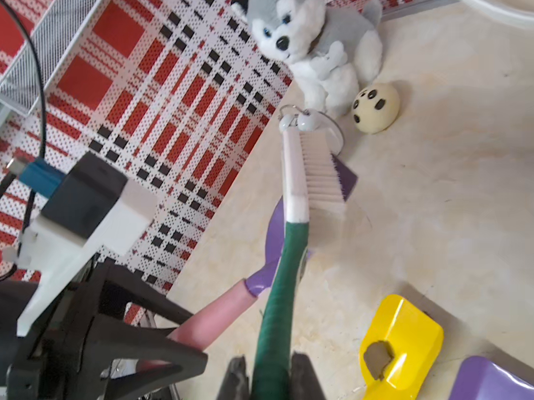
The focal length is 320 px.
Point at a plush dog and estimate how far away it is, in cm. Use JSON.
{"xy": [310, 35], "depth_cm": 45.7}
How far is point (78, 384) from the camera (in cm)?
18.3
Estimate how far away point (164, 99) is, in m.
0.67
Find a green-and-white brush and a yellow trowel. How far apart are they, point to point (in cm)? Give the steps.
Green-and-white brush: at (310, 175), depth ≈ 17.8 cm
Yellow trowel: at (403, 340), depth ≈ 29.9 cm
Difference in the image plane ≈ 17.0 cm
Depth difference = 29.9 - 17.8 = 12.1 cm
Straight-line distance = √(difference in the image plane² + depth difference²) = √(17.0² + 12.1²) = 20.9 cm
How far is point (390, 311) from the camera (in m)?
0.31
